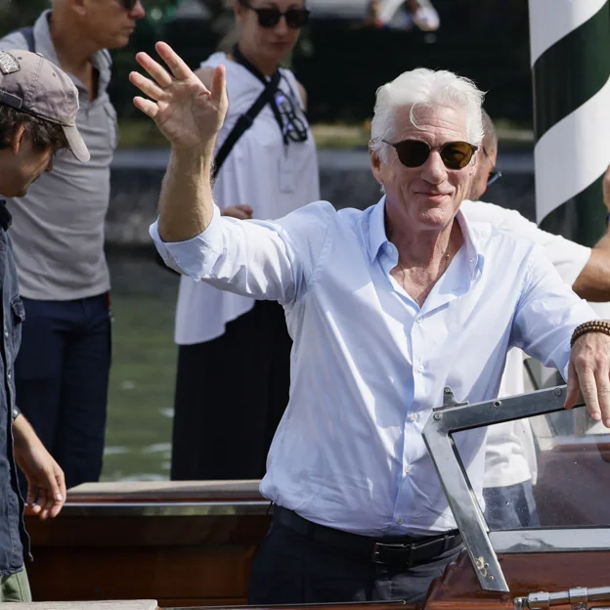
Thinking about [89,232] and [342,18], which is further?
[342,18]

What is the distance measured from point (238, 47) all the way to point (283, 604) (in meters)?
4.29

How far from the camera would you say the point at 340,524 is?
4840mm

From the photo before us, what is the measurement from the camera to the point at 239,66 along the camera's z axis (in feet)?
28.1

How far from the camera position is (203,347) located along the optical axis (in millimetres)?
8508

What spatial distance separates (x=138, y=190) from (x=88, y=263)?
65.1ft

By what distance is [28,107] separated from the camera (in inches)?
200

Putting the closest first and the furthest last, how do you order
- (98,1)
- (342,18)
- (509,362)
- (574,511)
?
(574,511)
(509,362)
(98,1)
(342,18)

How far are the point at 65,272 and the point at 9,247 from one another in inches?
109

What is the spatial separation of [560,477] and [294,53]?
28.9 m

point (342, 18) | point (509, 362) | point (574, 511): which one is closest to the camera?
point (574, 511)

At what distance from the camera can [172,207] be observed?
446cm

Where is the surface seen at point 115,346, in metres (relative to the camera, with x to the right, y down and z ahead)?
(-1.34, 0.29, 18.66)

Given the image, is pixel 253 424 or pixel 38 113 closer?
pixel 38 113

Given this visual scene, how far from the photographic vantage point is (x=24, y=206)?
26.0ft

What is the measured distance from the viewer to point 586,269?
6227 millimetres

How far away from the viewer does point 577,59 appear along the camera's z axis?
774cm

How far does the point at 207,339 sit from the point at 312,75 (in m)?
30.1

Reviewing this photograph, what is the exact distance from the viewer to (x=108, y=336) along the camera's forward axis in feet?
27.2

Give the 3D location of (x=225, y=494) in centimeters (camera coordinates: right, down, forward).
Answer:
(-20, 47, 662)

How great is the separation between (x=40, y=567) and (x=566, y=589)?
8.45ft

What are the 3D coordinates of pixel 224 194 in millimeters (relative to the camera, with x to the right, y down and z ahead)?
(-256, -353, 8398)

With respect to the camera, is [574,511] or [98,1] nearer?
[574,511]
